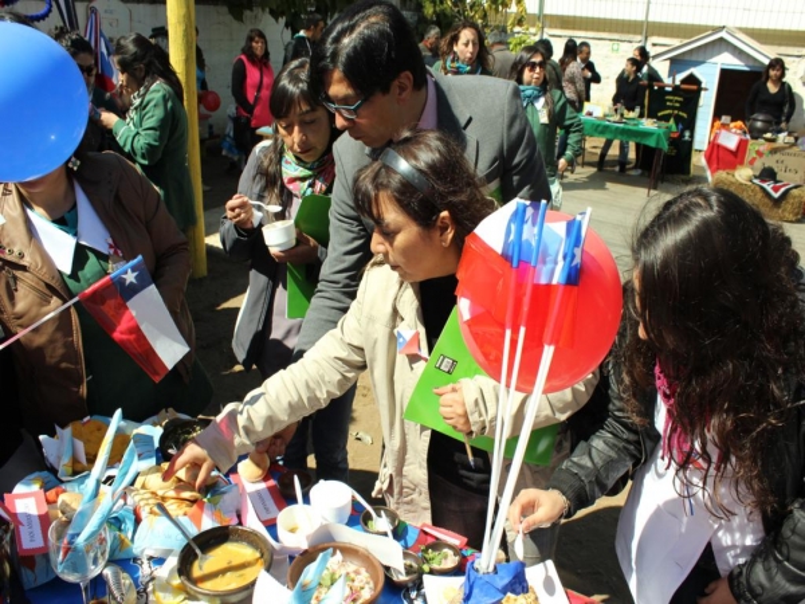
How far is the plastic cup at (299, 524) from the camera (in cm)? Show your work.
Edge pixels: (276, 522), (322, 522)
Real size across the line of sight ≈ 11.7 cm
Size in the image = 322 − 276 = 46 px
Focal length ≈ 690 px
Depth = focal length × real size ÷ size in the image = 690 × 11.7 ÷ 46 = 175.5 cm
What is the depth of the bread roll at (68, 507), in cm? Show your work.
Edge pixels: (75, 492), (65, 518)
Real size across the line of sight ≈ 7.5 cm
Size in the image = √((75 − 65)² + (518 − 492)²) = 28 px
Depth = focal length × real size ÷ size in the image = 690 × 7.5 ÷ 28 = 184.8 cm
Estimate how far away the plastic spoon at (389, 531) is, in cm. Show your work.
Edge pixels: (381, 508), (403, 579)
Real size across the line of sight ≈ 18.8 cm
Size in the image = √((403 − 381)² + (579 − 508)²) = 74 px
Depth = focal length × real size ÷ size in the image = 690 × 18.8 ÷ 74 = 175.3 cm
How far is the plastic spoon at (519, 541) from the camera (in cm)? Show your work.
Edge pixels: (520, 525), (520, 561)
Real size across the line of sight ≈ 7.4 cm
Size in the image = 561 − 525 = 36 px
Depth = focal length × real size ÷ size in the image = 690 × 7.4 ÷ 36 = 141.8 cm
